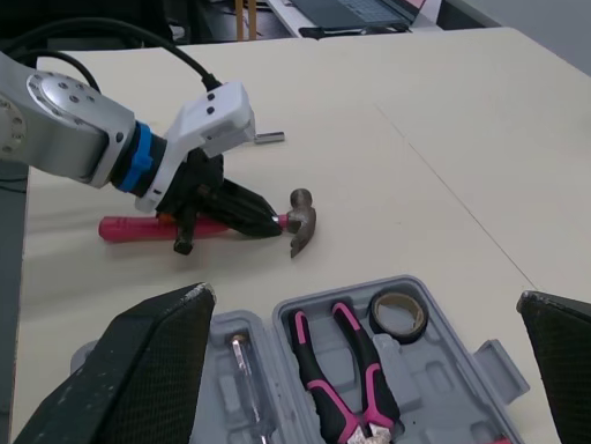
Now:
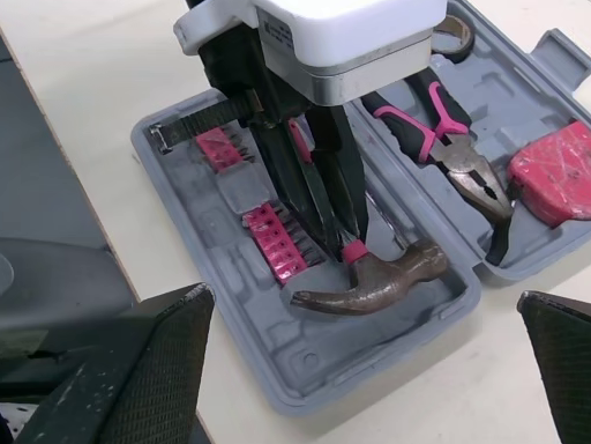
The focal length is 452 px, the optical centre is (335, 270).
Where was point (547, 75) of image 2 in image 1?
[484, 382]
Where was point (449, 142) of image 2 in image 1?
[370, 434]
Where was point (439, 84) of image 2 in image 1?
[378, 368]
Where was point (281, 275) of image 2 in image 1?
out of view
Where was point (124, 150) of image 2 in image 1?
[69, 361]
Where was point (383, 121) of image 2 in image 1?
[312, 396]
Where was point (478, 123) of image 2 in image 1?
[409, 414]
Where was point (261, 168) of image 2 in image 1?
hidden
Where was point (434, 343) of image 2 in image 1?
out of view
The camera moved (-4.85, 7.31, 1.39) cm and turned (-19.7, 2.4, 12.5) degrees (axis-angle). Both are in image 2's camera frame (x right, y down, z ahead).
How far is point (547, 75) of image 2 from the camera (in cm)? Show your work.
In image 1: (484, 382)
Lens distortion: small
Corrected for the turn = (484, 382) rotated by (19.7, -2.4, -12.5) degrees = (465, 193)
Parallax in y = 193 - 75 = 118 px
Pixels from centre = 193 - 270 = -77 px
Depth = (focal length × move down - pixels from centre × move ahead) / parallax = (452 × 7.31 - (-77) × 1.39) / 118 = (3304.12 - (-107.03)) / 118 = 3411.15 / 118 = 28.9 cm
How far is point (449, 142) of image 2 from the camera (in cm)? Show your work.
In image 1: (370, 434)
Lens distortion: small
Corrected for the turn = (370, 434) rotated by (19.7, -2.4, -12.5) degrees = (366, 264)
Parallax in y = 264 - 142 = 122 px
Pixels from centre = 264 - 270 = -6 px
Depth = (focal length × move down - pixels from centre × move ahead) / parallax = (452 × 7.31 - (-6) × 1.39) / 122 = (3304.12 - (-8.34)) / 122 = 3312.46 / 122 = 27.2 cm
